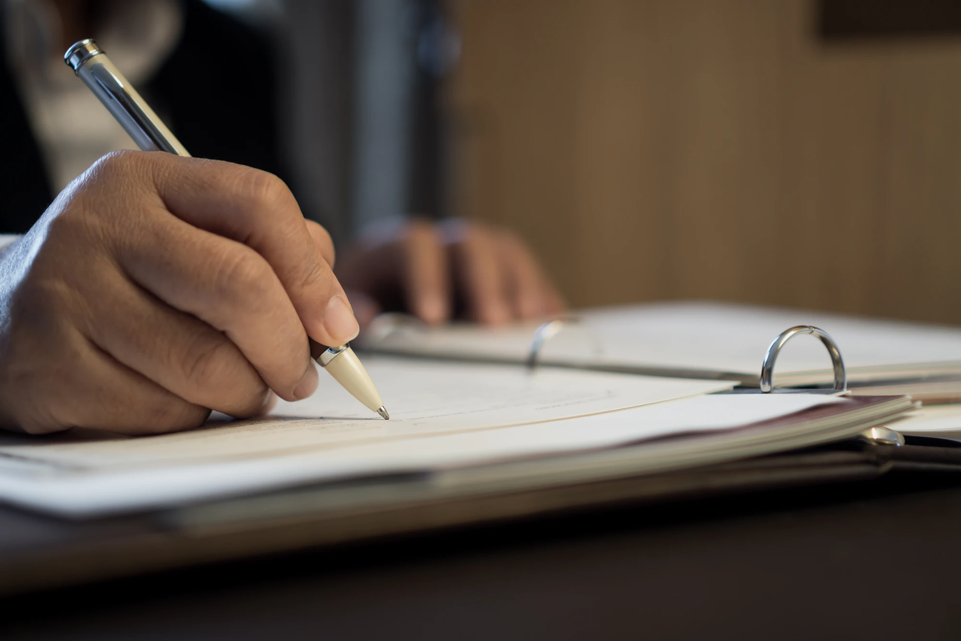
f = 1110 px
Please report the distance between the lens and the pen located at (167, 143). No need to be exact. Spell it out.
three hundred nine millimetres
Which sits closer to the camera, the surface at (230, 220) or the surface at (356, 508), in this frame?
the surface at (356, 508)
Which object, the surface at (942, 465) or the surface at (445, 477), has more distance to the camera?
the surface at (942, 465)
